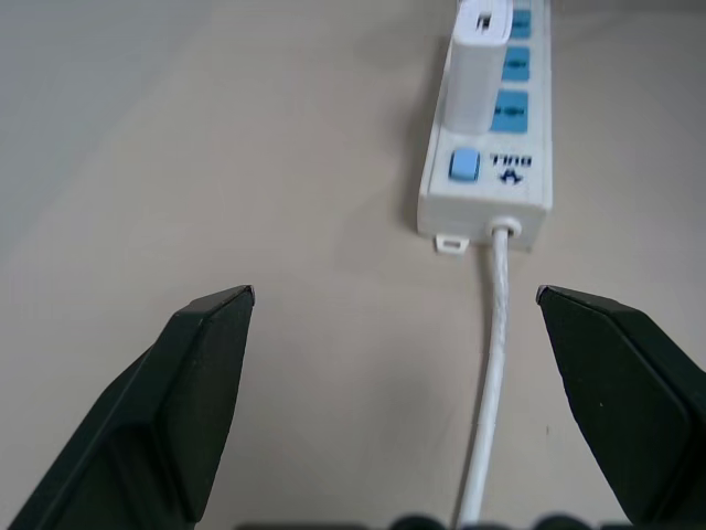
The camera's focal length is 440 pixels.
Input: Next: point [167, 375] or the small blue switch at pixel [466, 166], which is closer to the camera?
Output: Point [167, 375]
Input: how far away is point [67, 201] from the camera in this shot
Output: About 264 millimetres
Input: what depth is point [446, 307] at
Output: About 205 millimetres
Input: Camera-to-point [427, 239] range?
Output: About 226 millimetres
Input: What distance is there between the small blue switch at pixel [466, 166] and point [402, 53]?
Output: About 156 millimetres
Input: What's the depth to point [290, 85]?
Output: About 299 millimetres
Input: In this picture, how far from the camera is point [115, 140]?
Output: About 288 millimetres
